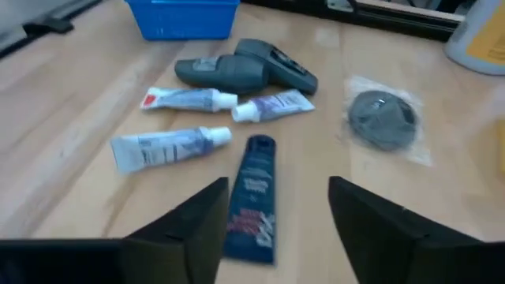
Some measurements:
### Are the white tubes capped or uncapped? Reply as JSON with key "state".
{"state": "capped"}

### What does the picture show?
A gripper is over a wooden-looking table with several small tubes, a dark handheld object, a dark flat item with a label, a round dark item in a clear bag and a blue bin.

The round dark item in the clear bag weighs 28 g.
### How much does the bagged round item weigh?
28 g

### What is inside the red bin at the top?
The bin at the top is blue, not red, and its contents can't be seen.

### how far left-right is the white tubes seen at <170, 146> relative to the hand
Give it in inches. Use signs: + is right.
-3.2

